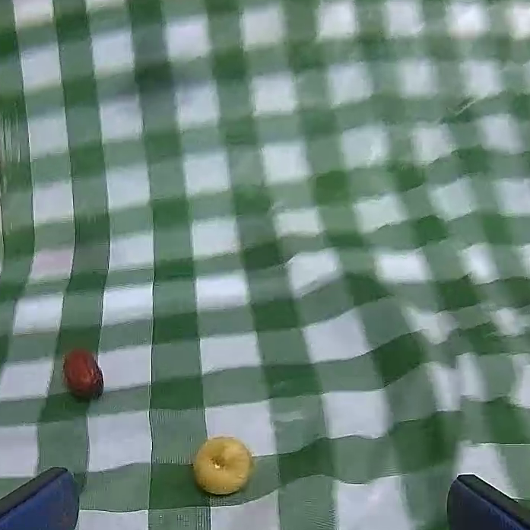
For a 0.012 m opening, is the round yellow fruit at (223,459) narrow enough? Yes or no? no
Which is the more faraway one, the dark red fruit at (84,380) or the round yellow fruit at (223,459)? dark red fruit
